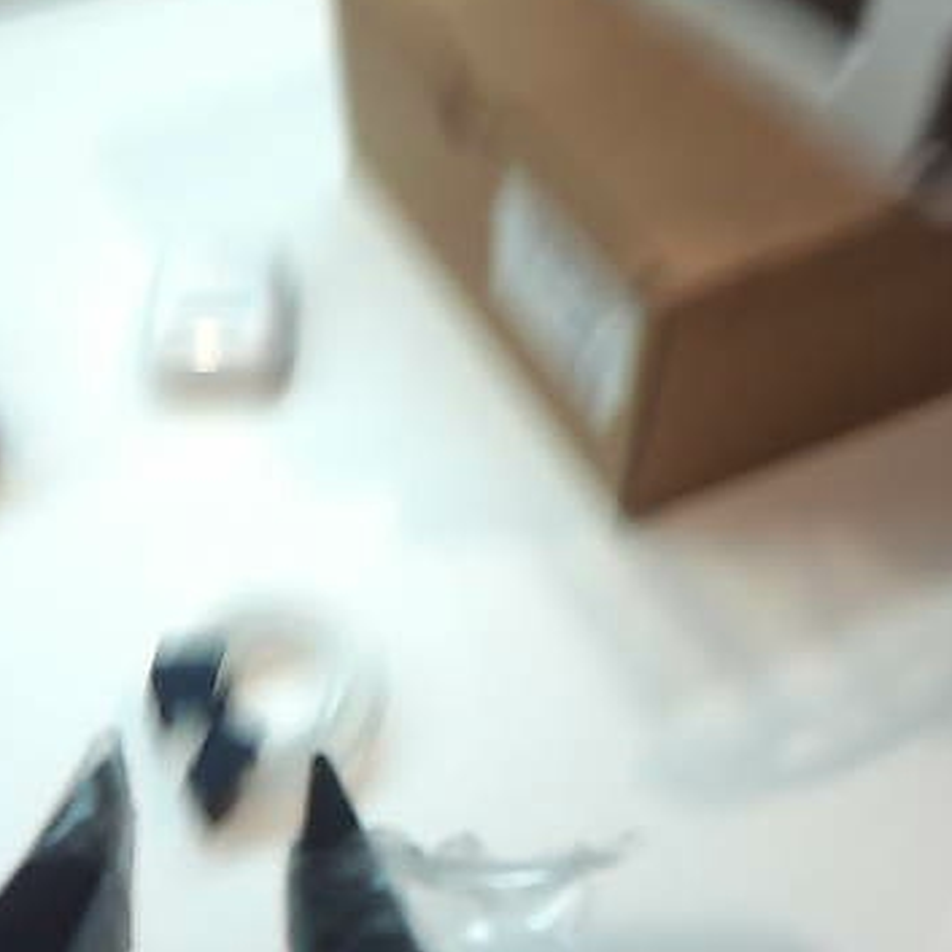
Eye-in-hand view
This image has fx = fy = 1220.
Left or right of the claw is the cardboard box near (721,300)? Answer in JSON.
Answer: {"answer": "right"}
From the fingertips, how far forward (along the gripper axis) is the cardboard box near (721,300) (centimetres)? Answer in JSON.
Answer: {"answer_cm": 17.6}
